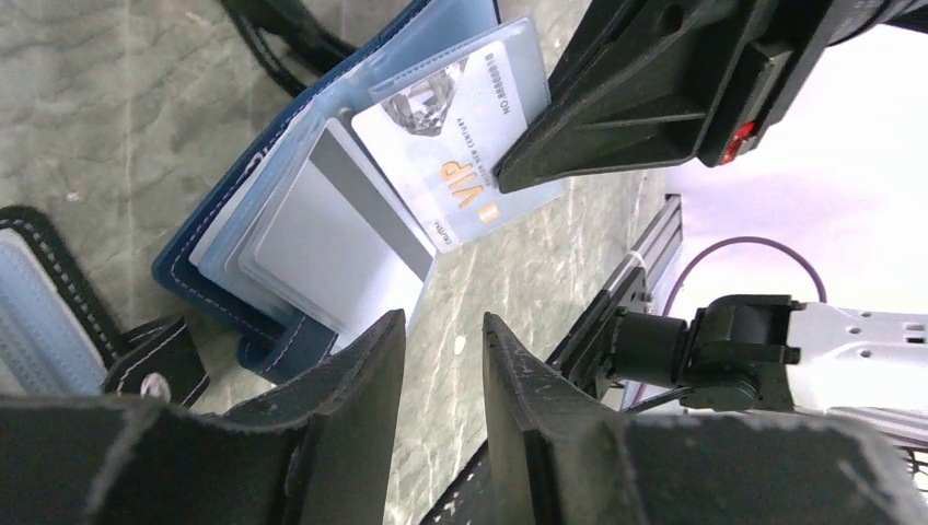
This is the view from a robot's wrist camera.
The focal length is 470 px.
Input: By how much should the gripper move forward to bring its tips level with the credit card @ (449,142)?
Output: About 2.3 inches.
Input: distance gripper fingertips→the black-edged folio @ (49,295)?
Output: About 4.0 inches.
